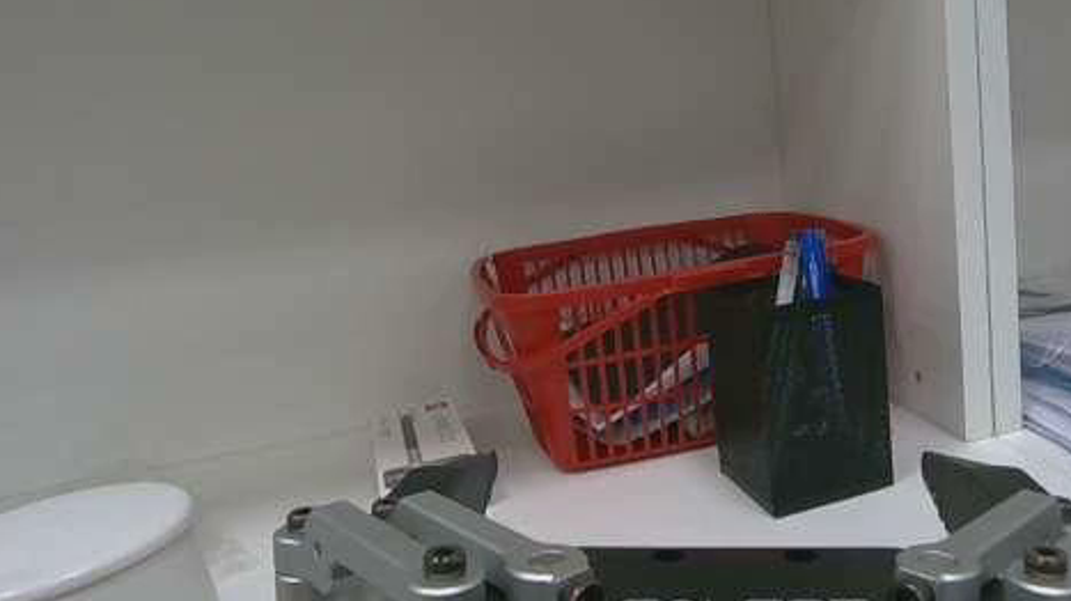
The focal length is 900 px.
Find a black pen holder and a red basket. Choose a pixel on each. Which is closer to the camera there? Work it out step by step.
Black pen holder: at (799, 372), depth ≈ 44.9 cm
Red basket: at (590, 324), depth ≈ 50.0 cm
Comparison: 44.9 < 50.0
Closer to the camera: black pen holder
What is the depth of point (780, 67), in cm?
68.9
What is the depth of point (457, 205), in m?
0.647
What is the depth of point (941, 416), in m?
0.542
